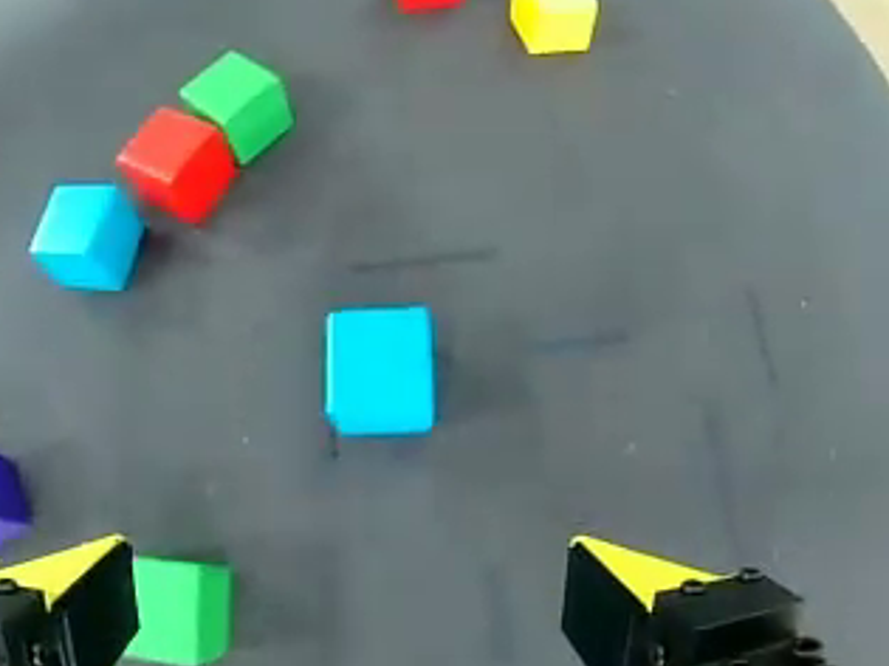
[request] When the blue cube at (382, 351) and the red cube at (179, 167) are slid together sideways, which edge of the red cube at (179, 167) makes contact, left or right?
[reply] right
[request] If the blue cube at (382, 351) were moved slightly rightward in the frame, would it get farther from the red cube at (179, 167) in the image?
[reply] yes
